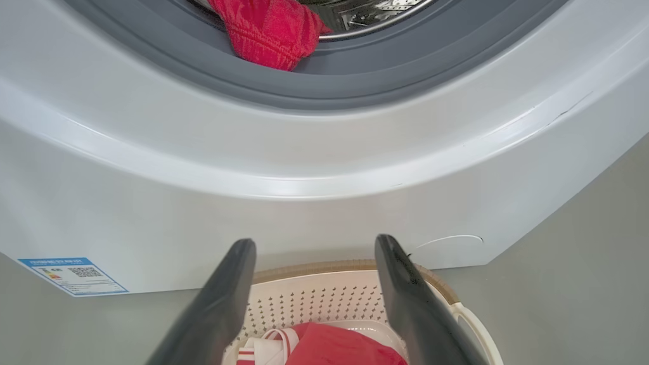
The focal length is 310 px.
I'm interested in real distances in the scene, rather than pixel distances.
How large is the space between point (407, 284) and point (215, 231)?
0.236 meters

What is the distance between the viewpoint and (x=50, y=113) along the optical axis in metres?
0.174

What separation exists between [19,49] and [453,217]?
35.4cm

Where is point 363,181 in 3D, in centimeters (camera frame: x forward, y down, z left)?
(26.8, 0.0, -3.3)

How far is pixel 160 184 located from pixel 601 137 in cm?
34.5

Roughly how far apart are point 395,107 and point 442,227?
18.1 centimetres

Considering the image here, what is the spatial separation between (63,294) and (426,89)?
1.578ft

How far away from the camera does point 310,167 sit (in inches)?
10.05

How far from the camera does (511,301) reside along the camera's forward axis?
442mm

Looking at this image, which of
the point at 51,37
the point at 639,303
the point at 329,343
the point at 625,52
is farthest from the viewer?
the point at 639,303

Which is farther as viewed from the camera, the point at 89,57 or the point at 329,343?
the point at 329,343

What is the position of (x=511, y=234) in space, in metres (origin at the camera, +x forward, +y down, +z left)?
(0.395, 0.067, -0.239)

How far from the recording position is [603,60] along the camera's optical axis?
0.658 ft

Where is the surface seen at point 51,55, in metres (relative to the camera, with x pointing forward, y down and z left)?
(0.152, -0.064, 0.137)

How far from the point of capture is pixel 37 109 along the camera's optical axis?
0.558 ft

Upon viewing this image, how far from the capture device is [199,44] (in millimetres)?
180

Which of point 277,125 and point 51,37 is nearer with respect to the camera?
point 51,37

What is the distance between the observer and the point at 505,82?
0.705 feet

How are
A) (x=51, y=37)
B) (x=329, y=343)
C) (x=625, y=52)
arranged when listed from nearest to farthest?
(x=51, y=37) < (x=625, y=52) < (x=329, y=343)

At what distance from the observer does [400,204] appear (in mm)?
292

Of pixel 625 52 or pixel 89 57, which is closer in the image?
pixel 89 57

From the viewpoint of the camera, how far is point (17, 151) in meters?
0.178

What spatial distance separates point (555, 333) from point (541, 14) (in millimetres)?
437
